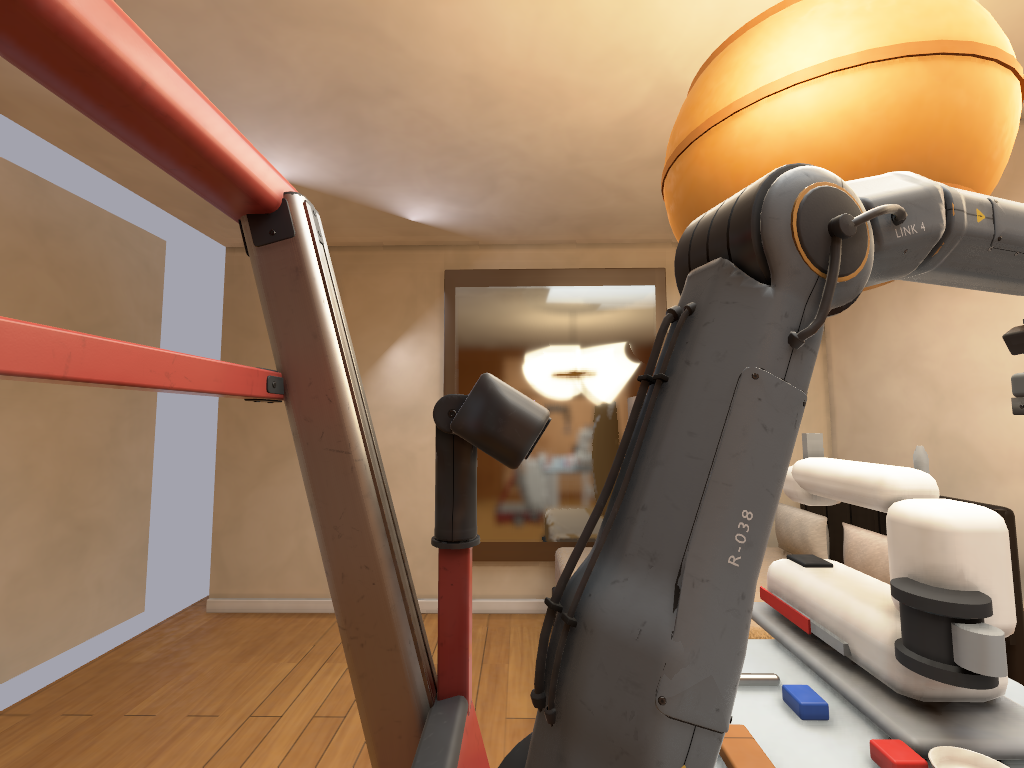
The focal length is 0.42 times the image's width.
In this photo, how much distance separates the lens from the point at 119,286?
9.650ft

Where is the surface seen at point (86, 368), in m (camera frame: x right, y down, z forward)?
(-0.238, -0.009, 0.256)

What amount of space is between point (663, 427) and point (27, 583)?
137.81 inches

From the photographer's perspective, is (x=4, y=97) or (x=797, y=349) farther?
(x=4, y=97)

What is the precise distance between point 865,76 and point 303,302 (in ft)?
2.855

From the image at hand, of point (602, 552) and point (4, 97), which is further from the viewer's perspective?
point (4, 97)

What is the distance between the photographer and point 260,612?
3081 millimetres

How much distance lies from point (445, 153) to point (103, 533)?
3051 mm

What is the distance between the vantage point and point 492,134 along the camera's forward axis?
6.658ft

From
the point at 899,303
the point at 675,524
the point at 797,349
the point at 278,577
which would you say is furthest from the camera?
the point at 278,577

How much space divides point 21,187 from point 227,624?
2.703m

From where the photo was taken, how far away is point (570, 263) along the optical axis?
3.268 m

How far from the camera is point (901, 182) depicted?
1.151 ft

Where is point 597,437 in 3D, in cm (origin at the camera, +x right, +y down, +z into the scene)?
(57.9, 36.3, 310.4)

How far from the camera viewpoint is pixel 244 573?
123.33 inches

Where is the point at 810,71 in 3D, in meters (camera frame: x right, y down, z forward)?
(0.471, -0.493, 0.723)

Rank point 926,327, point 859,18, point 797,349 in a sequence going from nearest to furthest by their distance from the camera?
1. point 797,349
2. point 859,18
3. point 926,327

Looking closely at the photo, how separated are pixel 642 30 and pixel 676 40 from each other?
0.430 feet

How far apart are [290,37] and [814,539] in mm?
3183

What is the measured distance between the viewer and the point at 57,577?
8.327 feet

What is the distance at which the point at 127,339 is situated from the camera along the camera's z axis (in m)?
2.999

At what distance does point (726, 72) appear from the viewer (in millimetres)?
836
